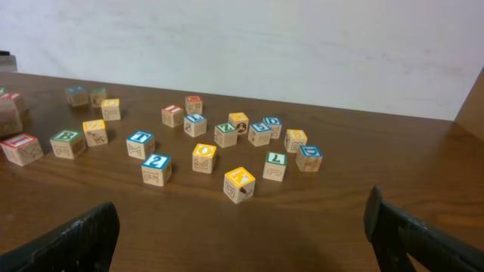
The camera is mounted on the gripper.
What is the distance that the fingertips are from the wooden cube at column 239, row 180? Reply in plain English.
Close to 8.5 inches.

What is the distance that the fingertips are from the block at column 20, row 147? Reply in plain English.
Close to 14.7 inches.

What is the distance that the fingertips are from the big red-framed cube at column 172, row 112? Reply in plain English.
Close to 15.0 inches.

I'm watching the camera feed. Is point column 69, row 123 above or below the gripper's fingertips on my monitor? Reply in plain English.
Point column 69, row 123 appears above the gripper's fingertips in the photo.

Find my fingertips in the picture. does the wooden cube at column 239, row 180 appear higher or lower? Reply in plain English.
The wooden cube at column 239, row 180 is higher in the picture.

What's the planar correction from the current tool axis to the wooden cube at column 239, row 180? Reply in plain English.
To line the gripper up with the wooden cube at column 239, row 180 in its own frame, it should move 0.1 inches to the left and 4.3 inches down.

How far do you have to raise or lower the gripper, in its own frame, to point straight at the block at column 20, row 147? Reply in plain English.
The up/down move of the end effector in its own frame that lines it up with the block at column 20, row 147 is 3.1 inches down.

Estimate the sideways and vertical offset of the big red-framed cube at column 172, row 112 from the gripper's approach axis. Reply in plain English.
Move 5.0 inches to the left and 3.1 inches down.

